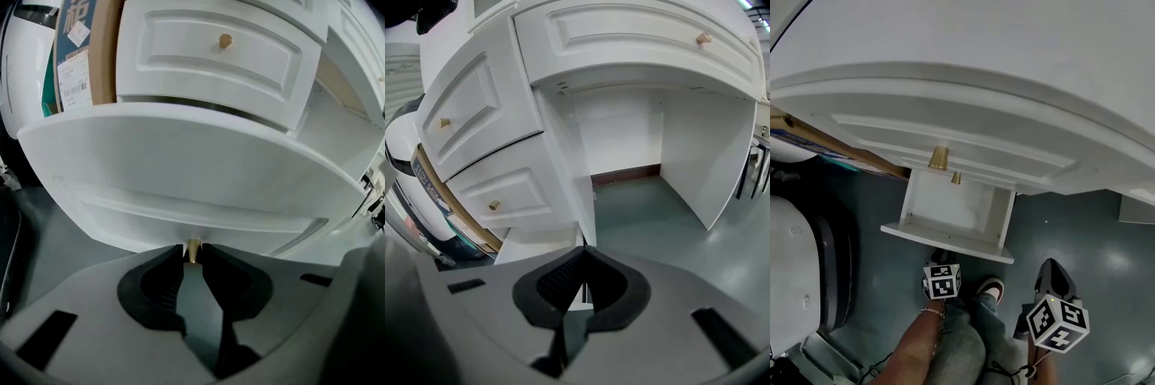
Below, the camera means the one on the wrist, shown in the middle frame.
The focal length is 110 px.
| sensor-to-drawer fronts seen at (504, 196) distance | 25.8 centimeters |
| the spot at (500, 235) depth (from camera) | 43.3 centimeters |
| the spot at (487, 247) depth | 42.5 centimeters |
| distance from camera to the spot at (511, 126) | 15.2 centimeters |
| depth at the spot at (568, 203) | 25.5 centimeters |
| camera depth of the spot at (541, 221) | 30.3 centimeters |
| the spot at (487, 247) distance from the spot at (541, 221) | 38.2 centimeters |
